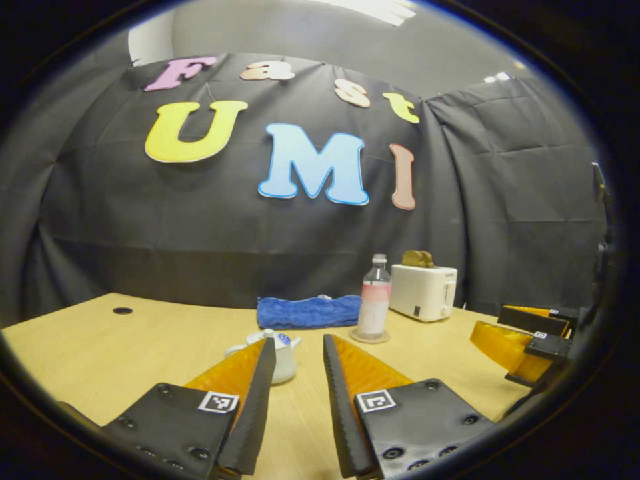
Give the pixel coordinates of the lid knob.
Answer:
[268, 331]

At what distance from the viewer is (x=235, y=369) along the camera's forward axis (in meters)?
0.085

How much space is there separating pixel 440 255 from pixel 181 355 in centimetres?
98.8

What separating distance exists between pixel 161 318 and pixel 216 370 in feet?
1.532

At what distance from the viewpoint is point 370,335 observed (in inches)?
16.16

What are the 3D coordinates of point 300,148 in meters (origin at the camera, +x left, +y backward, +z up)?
(0.062, -0.684, 0.366)

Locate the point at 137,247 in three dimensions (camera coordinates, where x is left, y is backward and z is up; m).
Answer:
(0.540, -0.461, -0.018)

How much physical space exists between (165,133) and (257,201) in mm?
456

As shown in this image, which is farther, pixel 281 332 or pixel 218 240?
pixel 218 240

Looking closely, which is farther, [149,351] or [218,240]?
[218,240]

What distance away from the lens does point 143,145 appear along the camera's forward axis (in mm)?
467

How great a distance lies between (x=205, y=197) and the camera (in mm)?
558

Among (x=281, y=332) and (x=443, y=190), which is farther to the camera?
(x=443, y=190)

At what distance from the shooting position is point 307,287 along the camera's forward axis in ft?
2.171

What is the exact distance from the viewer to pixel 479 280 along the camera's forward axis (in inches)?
28.88

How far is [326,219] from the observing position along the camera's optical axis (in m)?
0.696

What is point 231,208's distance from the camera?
1.922 feet

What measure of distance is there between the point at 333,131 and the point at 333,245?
0.512 metres
